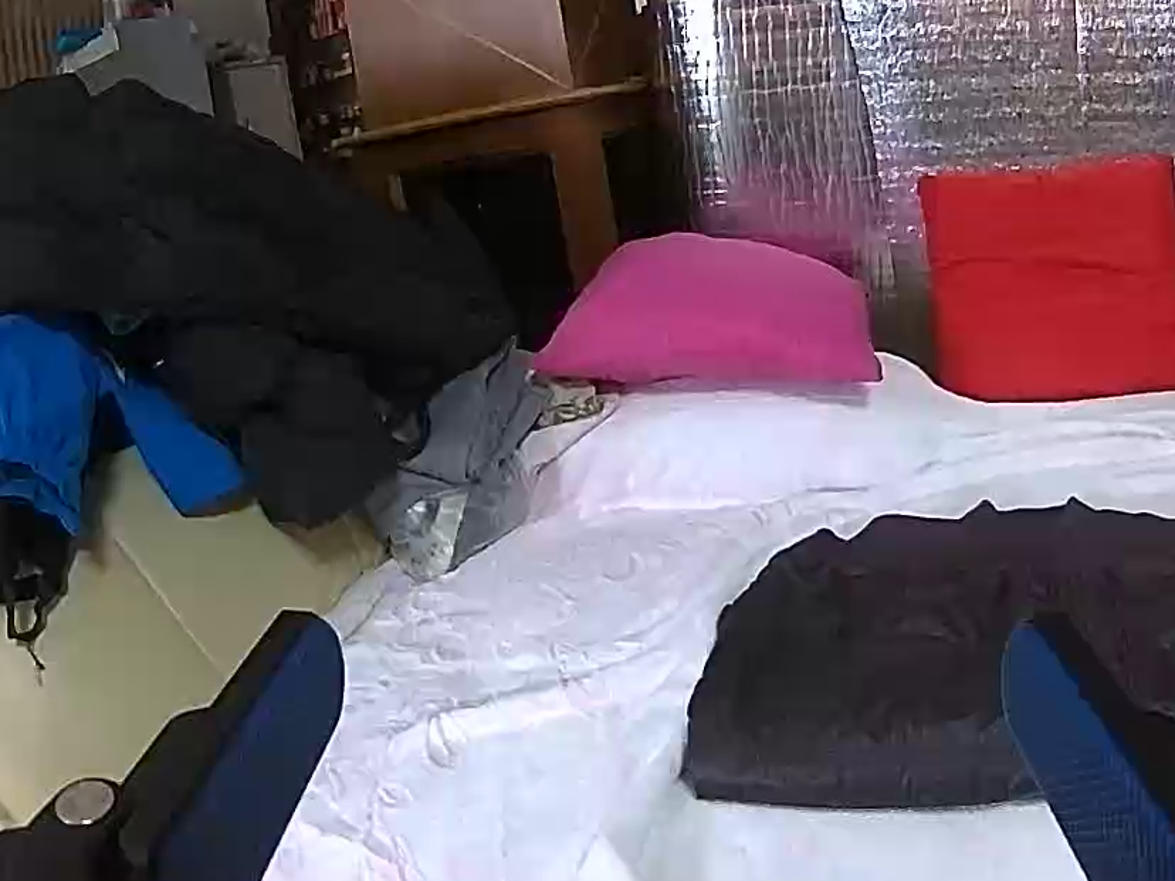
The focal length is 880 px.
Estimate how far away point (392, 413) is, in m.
0.92
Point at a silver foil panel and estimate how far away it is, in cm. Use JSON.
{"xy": [984, 73], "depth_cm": 117.8}
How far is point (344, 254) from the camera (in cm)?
87.1
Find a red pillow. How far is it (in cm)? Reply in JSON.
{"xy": [1062, 278], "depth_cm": 111.3}
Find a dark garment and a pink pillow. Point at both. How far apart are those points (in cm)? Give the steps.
Dark garment: at (1167, 610), depth: about 51.9 cm
Pink pillow: at (714, 314), depth: about 98.7 cm
Difference in the image plane: about 37.4 cm
Depth difference = 98.7 - 51.9 = 46.8 cm
Straight-line distance = sqrt(difference in the image plane^2 + depth difference^2) = sqrt(37.4^2 + 46.8^2) = 59.9 cm
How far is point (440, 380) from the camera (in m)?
0.97
